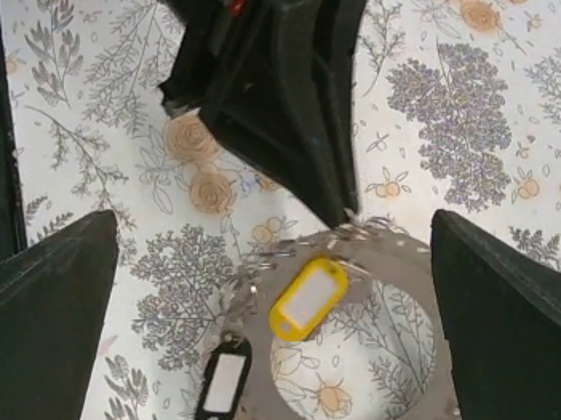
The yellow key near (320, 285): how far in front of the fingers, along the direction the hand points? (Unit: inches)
About 3.2 inches
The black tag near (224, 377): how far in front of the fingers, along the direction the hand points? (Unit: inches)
About 1.4 inches
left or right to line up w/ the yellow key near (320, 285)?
Right
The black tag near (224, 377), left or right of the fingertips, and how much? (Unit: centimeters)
Left by 2.6 centimeters
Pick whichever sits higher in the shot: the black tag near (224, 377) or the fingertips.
The fingertips
